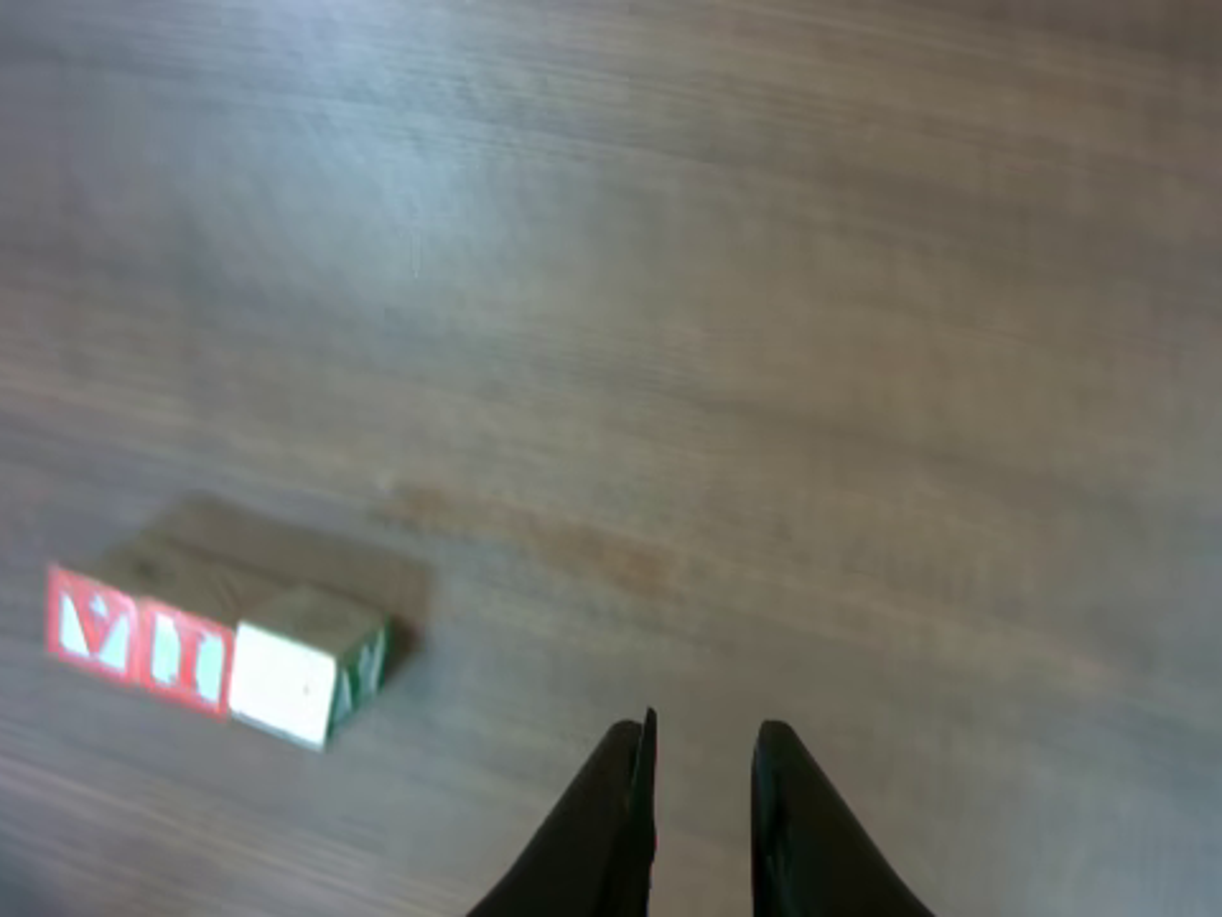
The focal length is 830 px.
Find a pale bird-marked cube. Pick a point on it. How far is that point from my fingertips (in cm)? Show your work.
Where the fingertips would meet: at (700, 759), depth ~ 9.5 cm
Pale bird-marked cube: at (311, 638), depth ~ 22.8 cm
Ahead = object depth - fingertip depth = 22.8 - 9.5 = 13.3 cm
Right of the fingertips ~ -10.8 cm
Down from the fingertips ~ 1.5 cm
Straight-line distance = sqrt(ahead**2 + right**2 + down**2) = sqrt(13.3**2 + (-10.8)**2 + 1.5**2) = 17.2 cm
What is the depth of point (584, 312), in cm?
21.6
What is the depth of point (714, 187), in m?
0.203
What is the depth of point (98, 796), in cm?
28.9
